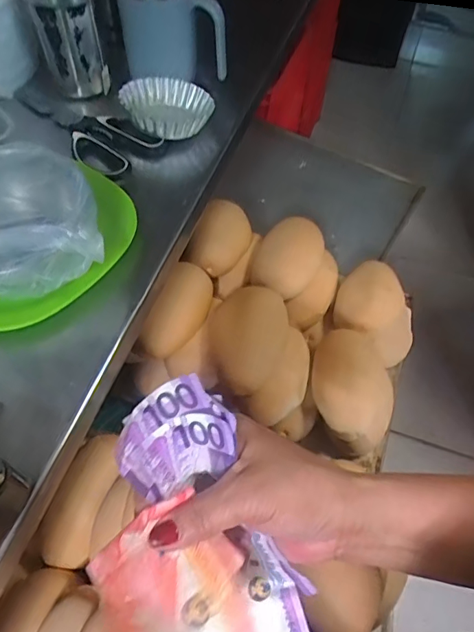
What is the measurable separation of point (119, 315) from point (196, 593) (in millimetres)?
244

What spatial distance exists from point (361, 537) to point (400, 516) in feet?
0.08

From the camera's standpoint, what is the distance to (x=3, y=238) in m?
0.36

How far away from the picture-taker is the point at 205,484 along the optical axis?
0.28 metres

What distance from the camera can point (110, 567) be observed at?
218 mm

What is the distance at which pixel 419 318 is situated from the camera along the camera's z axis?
141.3cm

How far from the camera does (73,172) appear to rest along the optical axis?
413 millimetres

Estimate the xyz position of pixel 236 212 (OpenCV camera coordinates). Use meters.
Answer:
(0.000, -0.142, 0.655)

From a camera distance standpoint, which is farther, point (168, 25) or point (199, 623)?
point (168, 25)

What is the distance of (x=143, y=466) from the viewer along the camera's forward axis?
0.25m

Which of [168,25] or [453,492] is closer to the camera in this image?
[453,492]

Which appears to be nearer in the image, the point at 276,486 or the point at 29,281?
the point at 276,486

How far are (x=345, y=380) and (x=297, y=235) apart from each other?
0.22 metres

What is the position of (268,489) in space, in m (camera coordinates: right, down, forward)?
(0.016, 0.088, 0.242)

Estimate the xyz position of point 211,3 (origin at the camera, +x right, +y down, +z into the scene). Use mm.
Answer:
(-27, -328, 502)

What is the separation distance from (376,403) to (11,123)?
525mm

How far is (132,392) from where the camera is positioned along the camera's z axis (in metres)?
0.69

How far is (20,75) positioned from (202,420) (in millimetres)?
491

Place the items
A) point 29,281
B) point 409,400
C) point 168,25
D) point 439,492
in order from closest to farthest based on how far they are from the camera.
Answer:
1. point 439,492
2. point 29,281
3. point 168,25
4. point 409,400

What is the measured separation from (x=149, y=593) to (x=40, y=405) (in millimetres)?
200

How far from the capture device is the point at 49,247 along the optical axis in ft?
1.18

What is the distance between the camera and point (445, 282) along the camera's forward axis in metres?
1.39

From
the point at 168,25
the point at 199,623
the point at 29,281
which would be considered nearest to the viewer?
the point at 199,623
